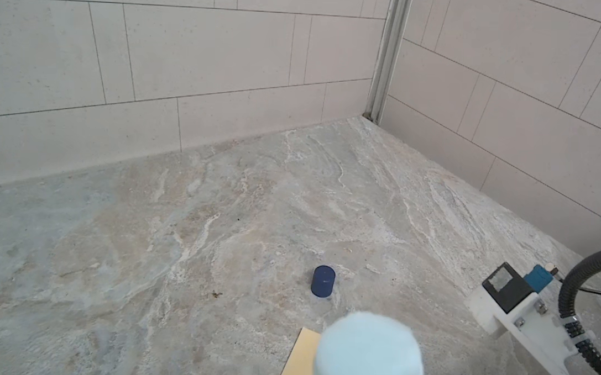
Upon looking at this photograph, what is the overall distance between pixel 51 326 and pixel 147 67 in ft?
1.15

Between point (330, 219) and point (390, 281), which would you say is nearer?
point (390, 281)

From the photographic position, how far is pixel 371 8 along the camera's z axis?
29.98 inches

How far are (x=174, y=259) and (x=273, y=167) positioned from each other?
0.23 m

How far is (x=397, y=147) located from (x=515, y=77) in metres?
0.25

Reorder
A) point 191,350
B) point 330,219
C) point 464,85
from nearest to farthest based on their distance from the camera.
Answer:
1. point 191,350
2. point 330,219
3. point 464,85

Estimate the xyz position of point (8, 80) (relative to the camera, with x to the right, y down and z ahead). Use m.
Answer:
(-0.333, -0.116, 0.498)

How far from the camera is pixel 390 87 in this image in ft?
2.84

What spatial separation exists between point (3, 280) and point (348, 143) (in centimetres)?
53.2

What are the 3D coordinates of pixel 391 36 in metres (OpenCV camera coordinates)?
(0.205, -0.309, 0.809)

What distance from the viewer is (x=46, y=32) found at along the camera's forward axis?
49.7 cm

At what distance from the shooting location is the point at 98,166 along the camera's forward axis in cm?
60.0

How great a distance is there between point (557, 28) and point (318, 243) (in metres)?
0.52

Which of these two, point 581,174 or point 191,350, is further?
point 581,174

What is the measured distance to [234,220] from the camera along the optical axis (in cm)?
51.4

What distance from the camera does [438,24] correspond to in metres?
0.73

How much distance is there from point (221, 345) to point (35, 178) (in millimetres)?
369

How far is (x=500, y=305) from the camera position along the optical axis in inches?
9.52

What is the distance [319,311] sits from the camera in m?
0.41

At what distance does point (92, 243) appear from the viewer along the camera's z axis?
455 mm

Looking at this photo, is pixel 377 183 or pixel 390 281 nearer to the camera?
pixel 390 281

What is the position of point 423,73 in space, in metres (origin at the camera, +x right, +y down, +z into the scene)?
(0.272, -0.231, 0.788)

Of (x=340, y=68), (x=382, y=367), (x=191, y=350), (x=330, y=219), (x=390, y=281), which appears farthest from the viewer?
(x=340, y=68)
